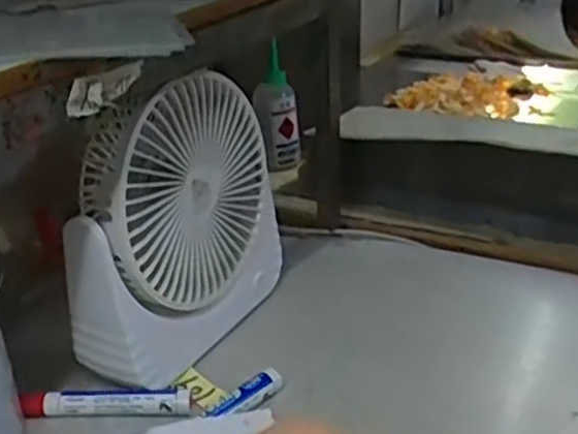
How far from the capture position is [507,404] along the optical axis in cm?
51.0

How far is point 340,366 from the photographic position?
537mm

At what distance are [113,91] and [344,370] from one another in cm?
25.8

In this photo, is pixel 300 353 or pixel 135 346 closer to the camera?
pixel 135 346

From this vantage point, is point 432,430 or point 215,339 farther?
point 215,339

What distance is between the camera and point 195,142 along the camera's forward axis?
52.1 centimetres

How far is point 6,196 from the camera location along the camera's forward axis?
709mm

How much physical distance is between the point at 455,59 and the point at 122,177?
1331 millimetres

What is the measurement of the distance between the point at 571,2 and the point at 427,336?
587 mm

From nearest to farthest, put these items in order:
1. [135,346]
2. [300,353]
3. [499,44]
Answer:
[135,346] → [300,353] → [499,44]

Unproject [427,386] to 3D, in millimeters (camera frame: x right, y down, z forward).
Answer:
(96, 118, 525)

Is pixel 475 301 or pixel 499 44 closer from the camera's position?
pixel 475 301

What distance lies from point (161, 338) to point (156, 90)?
169mm

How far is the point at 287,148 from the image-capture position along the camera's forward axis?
93.8 centimetres

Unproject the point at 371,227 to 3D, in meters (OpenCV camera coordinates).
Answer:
(0.084, 0.011, 0.768)

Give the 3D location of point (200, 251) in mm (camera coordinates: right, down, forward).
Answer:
(-64, 25, 538)

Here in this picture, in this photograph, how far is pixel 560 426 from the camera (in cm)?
49.3

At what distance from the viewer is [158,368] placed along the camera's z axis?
1.687 feet

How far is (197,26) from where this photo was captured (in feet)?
1.519

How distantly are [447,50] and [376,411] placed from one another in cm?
125.8

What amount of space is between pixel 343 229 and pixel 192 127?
0.280 meters

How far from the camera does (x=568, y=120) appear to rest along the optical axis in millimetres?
1319

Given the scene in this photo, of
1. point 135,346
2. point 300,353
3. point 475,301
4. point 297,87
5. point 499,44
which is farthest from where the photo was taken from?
point 499,44
